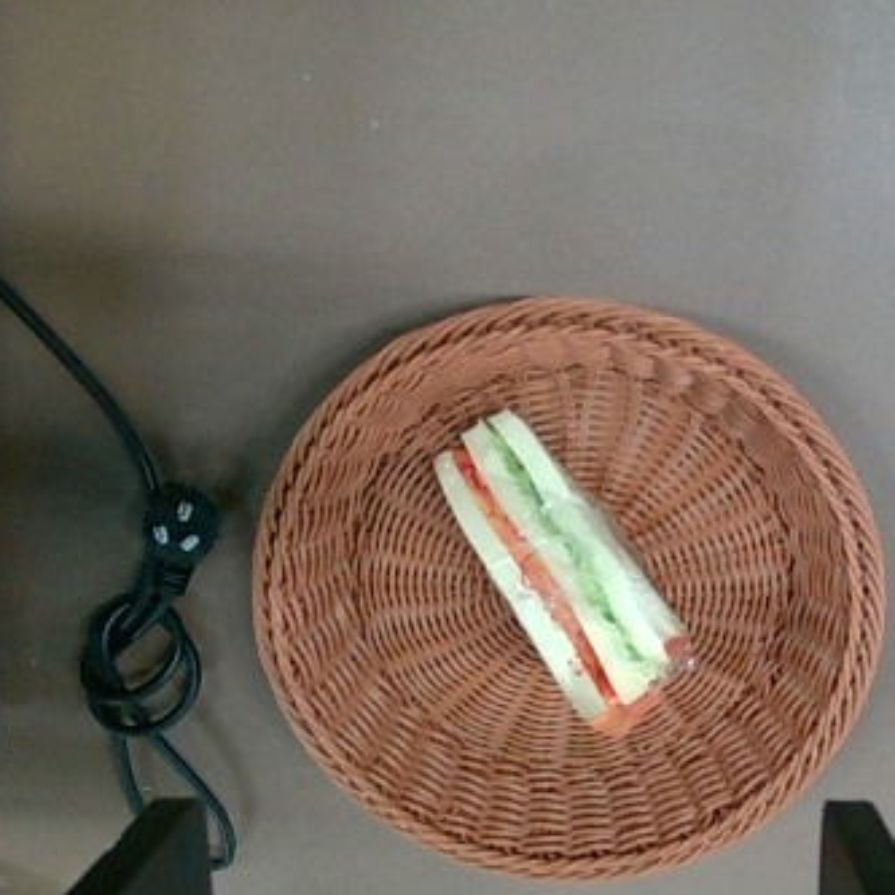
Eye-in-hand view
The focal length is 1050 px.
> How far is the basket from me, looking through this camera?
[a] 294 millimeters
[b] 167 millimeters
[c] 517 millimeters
[c] 517 millimeters
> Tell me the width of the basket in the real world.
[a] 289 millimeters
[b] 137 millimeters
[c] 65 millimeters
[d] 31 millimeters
[a] 289 millimeters
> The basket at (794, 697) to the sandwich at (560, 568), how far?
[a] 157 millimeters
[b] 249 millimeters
[a] 157 millimeters
